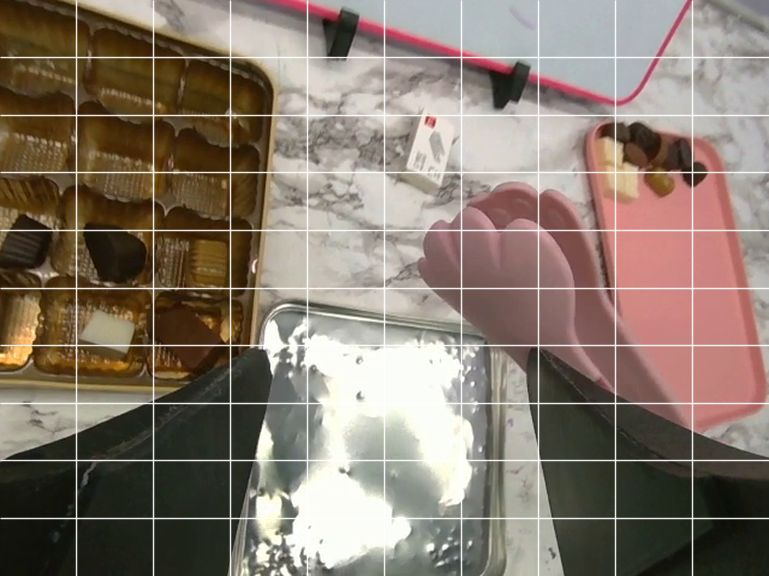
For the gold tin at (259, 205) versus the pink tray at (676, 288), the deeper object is the pink tray.
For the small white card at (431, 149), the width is 3.3 centimeters.
